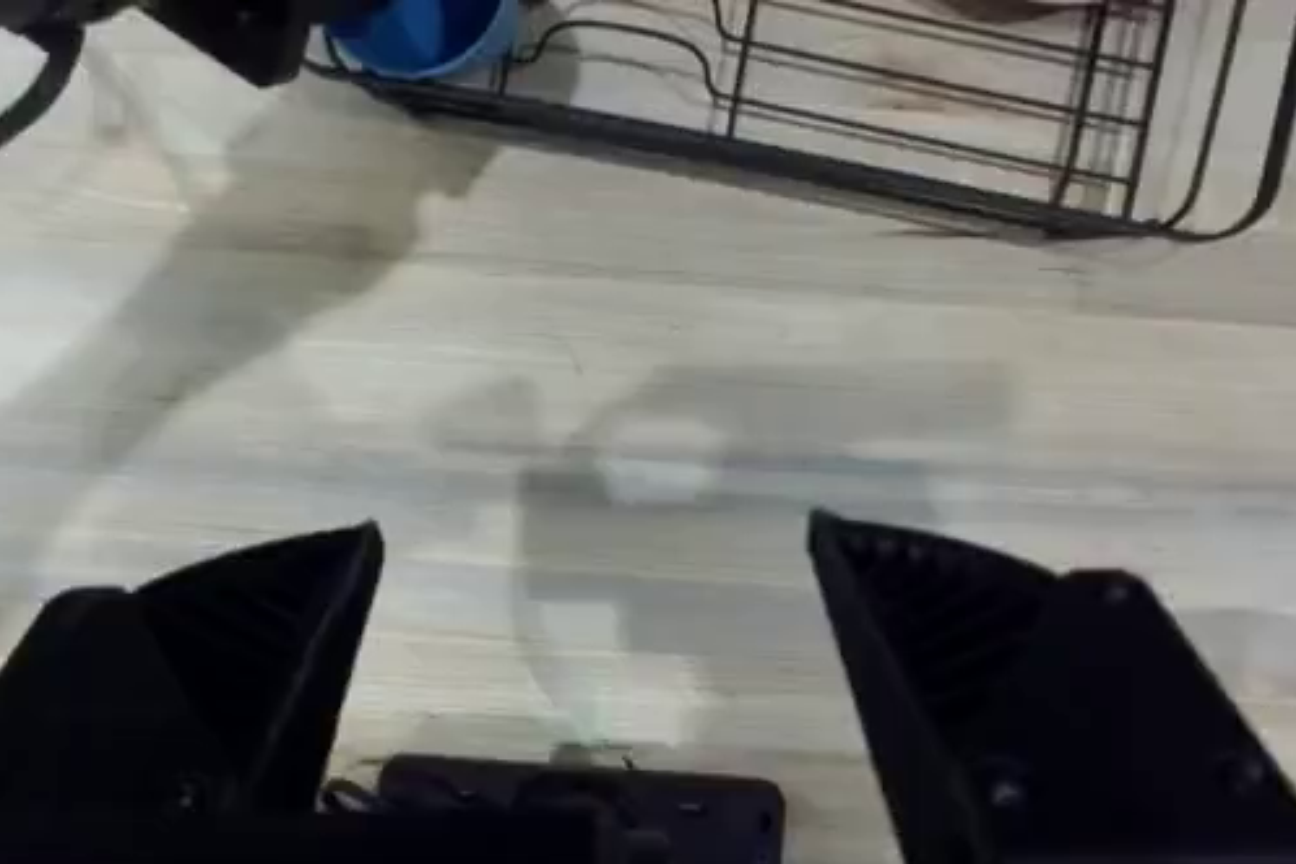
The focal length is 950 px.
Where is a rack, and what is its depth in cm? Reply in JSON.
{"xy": [1042, 126], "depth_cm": 45.9}
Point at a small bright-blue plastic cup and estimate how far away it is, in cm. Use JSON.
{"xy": [422, 37], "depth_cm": 39.6}
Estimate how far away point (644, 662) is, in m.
0.475
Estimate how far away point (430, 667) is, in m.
0.476
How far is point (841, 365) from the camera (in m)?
0.468
